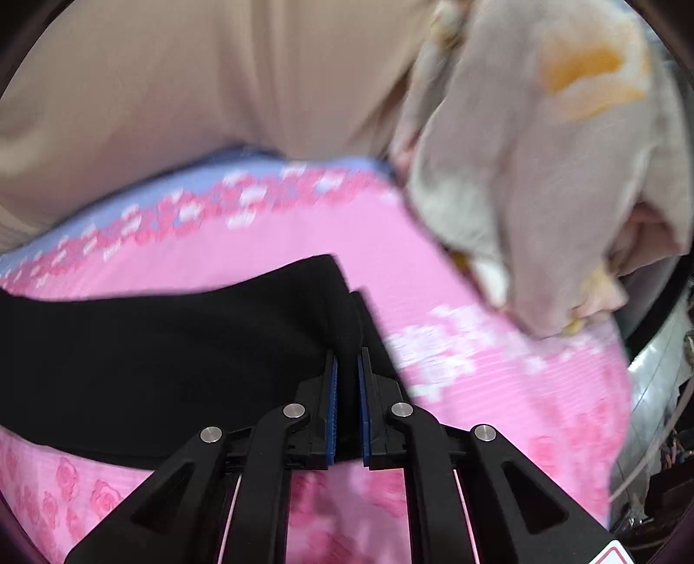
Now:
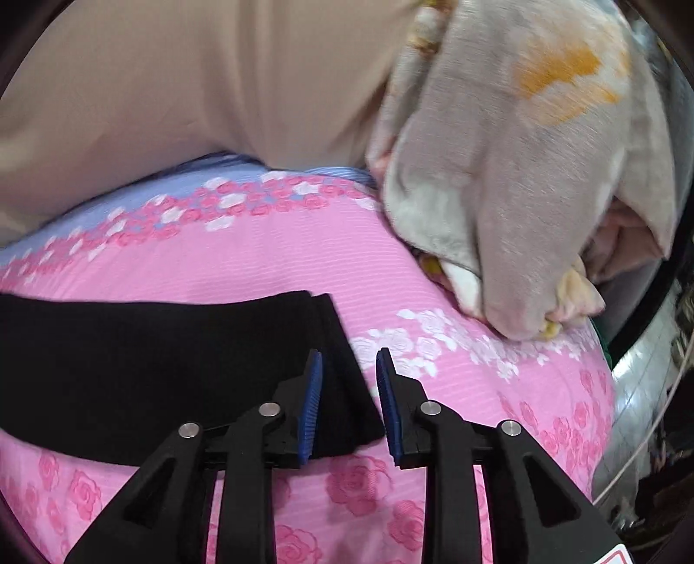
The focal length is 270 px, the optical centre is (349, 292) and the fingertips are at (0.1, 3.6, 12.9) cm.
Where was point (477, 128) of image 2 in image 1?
[503, 122]
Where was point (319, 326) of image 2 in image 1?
[355, 326]
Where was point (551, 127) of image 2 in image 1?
[576, 123]
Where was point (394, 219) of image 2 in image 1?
[421, 213]
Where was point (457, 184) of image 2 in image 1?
[484, 178]
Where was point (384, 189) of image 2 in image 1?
[410, 183]
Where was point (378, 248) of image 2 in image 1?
[408, 245]
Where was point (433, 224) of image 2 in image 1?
[460, 219]
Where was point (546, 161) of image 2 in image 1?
[571, 157]
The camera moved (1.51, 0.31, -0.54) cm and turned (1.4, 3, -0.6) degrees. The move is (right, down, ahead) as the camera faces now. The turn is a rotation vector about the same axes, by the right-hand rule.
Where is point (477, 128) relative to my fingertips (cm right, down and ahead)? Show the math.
Same point in image 1: (503, 122)
Lens distortion: too large to triangulate
Depth by eye ≈ 20.4 cm
Right of the camera ≈ 12.4 cm
Down from the camera ≈ -15.9 cm
Offset = (right, down, depth) − fingertips = (12.4, -15.9, 20.4) − (0.1, 3.6, 12.9) = (12.3, -19.5, 7.5) cm
Between the fingers? no
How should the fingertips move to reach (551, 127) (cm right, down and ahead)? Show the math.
Same point in image 1: (576, 123)
Lens distortion: too large to triangulate
Depth by eye ≈ 13.9 cm
Right of the camera ≈ 16.4 cm
Down from the camera ≈ -13.4 cm
Offset = (right, down, depth) − fingertips = (16.4, -13.4, 13.9) − (0.1, 3.6, 12.9) = (16.3, -17.0, 1.0) cm
Between the fingers? no
